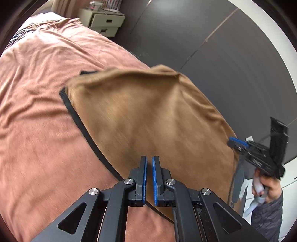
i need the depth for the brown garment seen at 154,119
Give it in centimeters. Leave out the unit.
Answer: 17.2
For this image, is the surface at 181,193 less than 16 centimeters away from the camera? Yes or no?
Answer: yes
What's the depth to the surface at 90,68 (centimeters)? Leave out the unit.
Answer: 19.6
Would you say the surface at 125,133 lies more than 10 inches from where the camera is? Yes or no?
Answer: no
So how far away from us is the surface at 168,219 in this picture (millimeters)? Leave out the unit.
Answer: 140
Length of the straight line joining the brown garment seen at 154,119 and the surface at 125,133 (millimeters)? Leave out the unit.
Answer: 56
